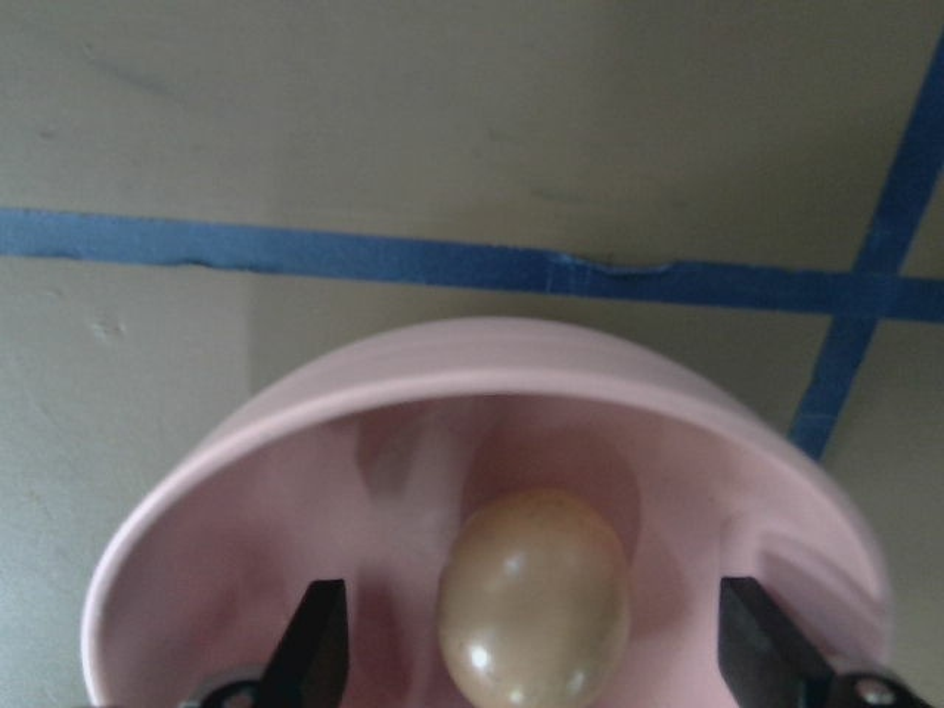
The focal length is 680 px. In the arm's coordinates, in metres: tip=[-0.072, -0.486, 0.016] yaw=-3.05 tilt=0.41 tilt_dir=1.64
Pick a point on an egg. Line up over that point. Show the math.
Egg: pixel (533, 608)
Going straight down, the gripper lands at: (528, 601)
Gap right in the image: about 0.000 m
Gap up in the image: about 0.017 m
Image right, in the arm's axes = (cos(yaw), sin(yaw)) = (cos(-3.05), sin(-3.05)) = (-0.996, -0.091)
Image up, in the arm's axes = (-sin(yaw), cos(yaw)) = (0.091, -0.996)
Move = gap right * image right + gap up * image up = 0.000 * (-0.996, -0.091) + 0.017 * (0.091, -0.996) = (0.002, -0.017) m
Target = tip + move = (-0.072, -0.486) + (0.002, -0.017) = (-0.070, -0.503) m
Length of the move = sqrt(0.002^2 + (-0.017)^2) = 0.017 m
Lined up already (within 0.02 m)? 0.017 < 0.02, so yes
